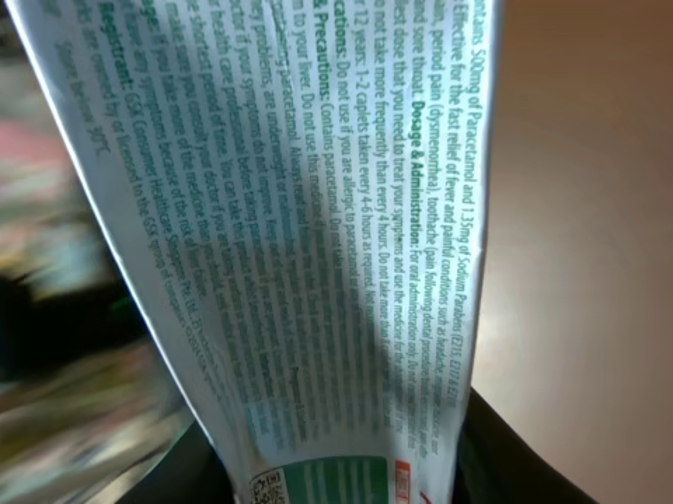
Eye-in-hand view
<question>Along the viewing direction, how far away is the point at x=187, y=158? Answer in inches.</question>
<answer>~2.3 inches.</answer>
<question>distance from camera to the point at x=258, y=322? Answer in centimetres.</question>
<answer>~6.8 centimetres.</answer>
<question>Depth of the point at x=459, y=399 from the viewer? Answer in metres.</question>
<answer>~0.071 metres.</answer>
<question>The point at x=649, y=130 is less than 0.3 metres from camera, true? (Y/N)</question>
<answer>Y.</answer>
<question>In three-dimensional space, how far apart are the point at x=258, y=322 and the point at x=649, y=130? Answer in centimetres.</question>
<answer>~17.2 centimetres.</answer>
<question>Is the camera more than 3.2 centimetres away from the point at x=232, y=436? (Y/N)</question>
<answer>Y.</answer>
